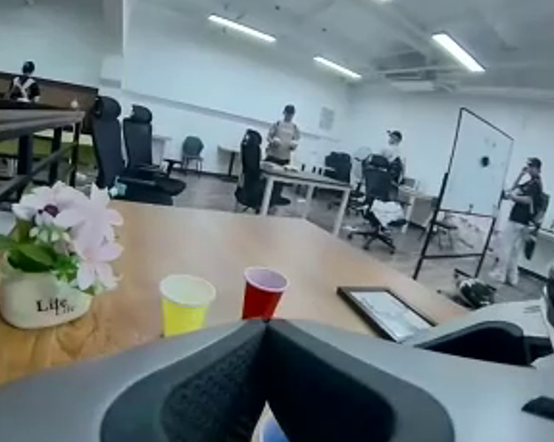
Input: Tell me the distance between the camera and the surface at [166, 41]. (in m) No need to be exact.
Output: roughly 4.7 m
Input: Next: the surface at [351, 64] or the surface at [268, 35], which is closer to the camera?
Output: the surface at [268, 35]
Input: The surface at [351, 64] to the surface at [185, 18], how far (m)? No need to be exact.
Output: roughly 3.7 m
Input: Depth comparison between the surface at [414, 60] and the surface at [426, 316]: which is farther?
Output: the surface at [414, 60]
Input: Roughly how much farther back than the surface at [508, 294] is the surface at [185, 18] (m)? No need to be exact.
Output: roughly 1.6 m
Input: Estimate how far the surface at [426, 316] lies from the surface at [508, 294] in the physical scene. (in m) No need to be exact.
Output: roughly 3.6 m
